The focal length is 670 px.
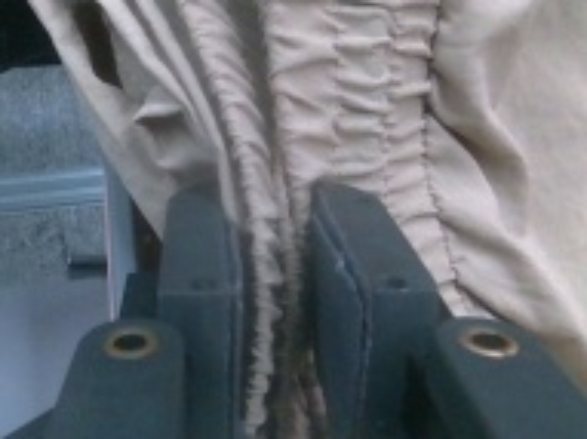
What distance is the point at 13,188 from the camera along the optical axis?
1.091 m

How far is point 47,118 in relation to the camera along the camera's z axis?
1.207m

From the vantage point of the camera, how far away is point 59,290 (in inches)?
8.39

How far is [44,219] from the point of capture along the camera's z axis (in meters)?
1.065

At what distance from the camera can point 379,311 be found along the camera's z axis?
2.99 inches

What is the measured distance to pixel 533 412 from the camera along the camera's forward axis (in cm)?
6.3

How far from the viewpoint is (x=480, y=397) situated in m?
0.064

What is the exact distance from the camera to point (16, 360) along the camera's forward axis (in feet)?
0.643
